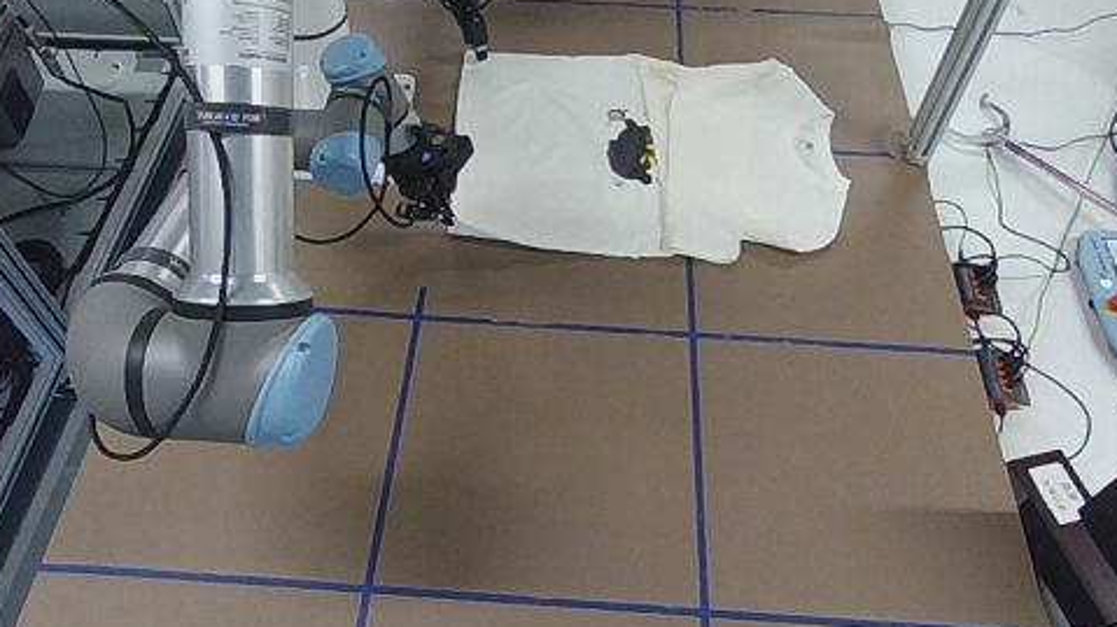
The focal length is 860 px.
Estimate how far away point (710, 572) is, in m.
1.038
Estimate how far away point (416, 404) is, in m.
1.170
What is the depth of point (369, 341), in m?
1.231
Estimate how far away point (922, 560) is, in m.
1.048
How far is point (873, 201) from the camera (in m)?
1.397
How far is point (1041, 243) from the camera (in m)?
1.489
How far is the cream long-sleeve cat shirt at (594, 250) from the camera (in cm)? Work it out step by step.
Actual size ≈ 43.5 cm
Opposite edges: (453, 236), (735, 264)
Size in the image = √((735 − 453)² + (264 − 236)²) = 283 px
Depth = focal length × actual size / size in the image = 860 × 43.5 / 283 = 132.2 cm
